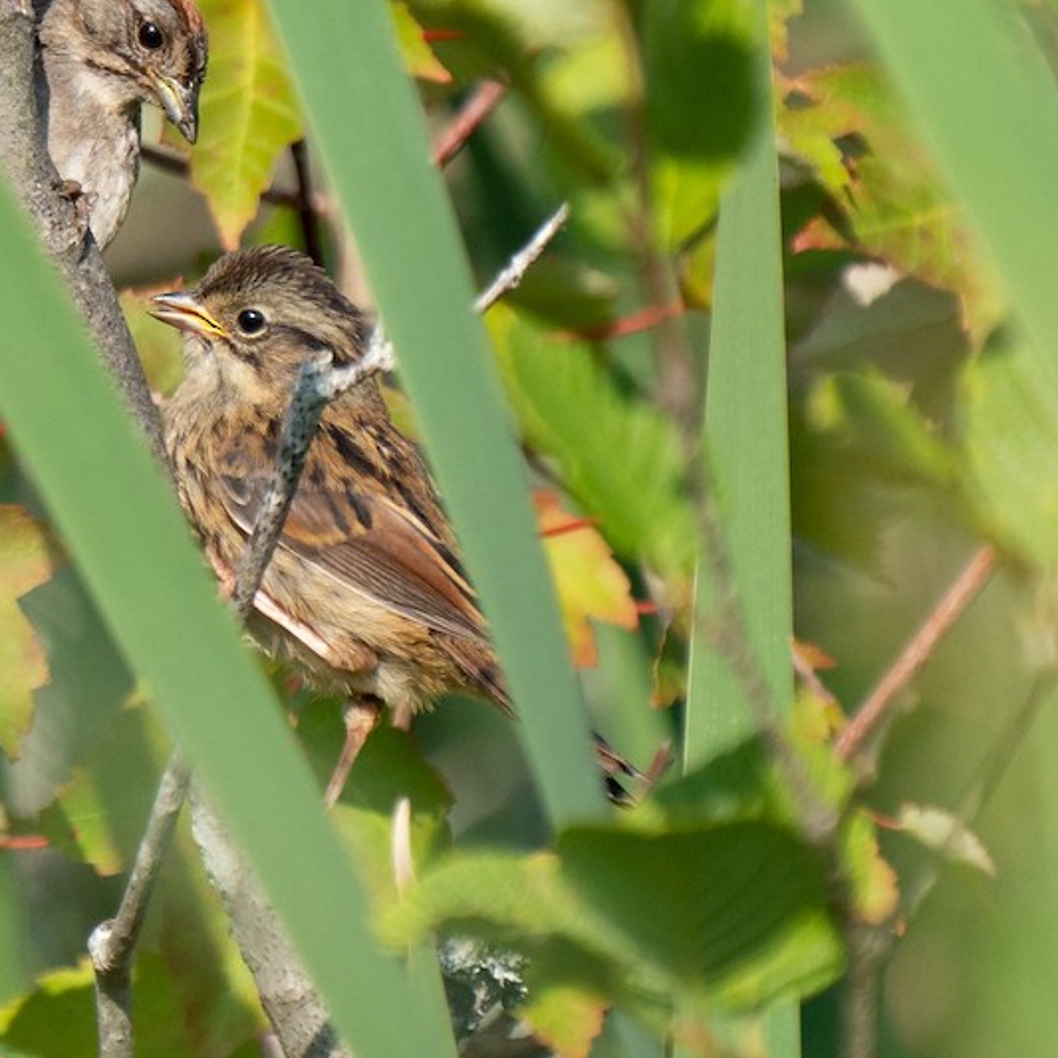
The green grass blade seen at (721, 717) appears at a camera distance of 60.9 cm.
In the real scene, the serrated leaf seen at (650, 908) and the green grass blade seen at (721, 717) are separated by 8.2 cm, point to point.
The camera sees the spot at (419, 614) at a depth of 113.5 cm.
